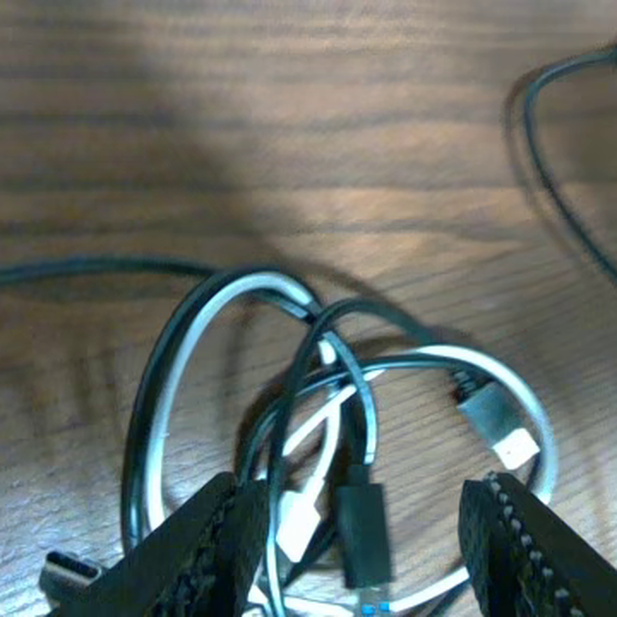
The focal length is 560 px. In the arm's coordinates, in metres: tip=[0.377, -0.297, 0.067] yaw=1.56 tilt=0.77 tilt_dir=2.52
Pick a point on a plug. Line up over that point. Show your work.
Plug: pixel (485, 408)
Going straight down, the gripper lands at: (240, 462)
Gap right in the picture ≈ 0.084 m
Gap up in the picture ≈ 0.015 m
Picture right, in the arm's axes = (cos(yaw), sin(yaw)) = (cos(1.56), sin(1.56)) = (0.011, 1.000)
Picture up, in the arm's axes = (-sin(yaw), cos(yaw)) = (-1.000, 0.011)
Move = gap right × picture right + gap up × picture up = 0.084 × (0.011, 1.000) + 0.015 × (-1.000, 0.011) = (-0.014, 0.084) m
New position = tip + move = (0.377, -0.297) + (-0.014, 0.084) = (0.363, -0.213) m
Length of the move = √((-0.014)² + 0.084²) = 0.085 m
Lined up to begin with (within 0.02 m)? 0.085 ≥ 0.02, so no
